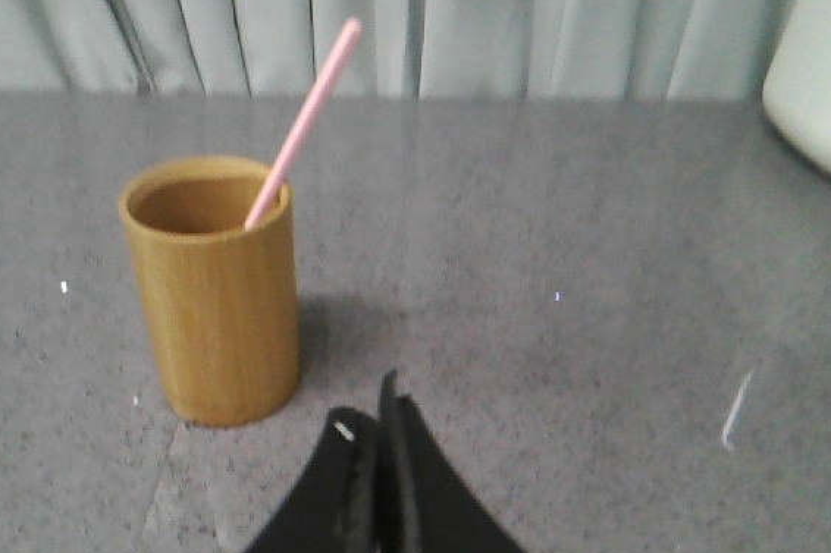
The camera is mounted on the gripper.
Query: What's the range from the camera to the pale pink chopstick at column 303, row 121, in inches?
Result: 13.5 inches
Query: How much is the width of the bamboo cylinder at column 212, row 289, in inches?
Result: 3.0 inches
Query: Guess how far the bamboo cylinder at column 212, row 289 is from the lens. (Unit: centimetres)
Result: 33.8 centimetres
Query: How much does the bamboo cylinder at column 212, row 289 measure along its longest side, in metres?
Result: 0.145 metres
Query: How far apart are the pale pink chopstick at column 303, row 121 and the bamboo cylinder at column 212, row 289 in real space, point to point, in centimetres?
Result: 9.1 centimetres
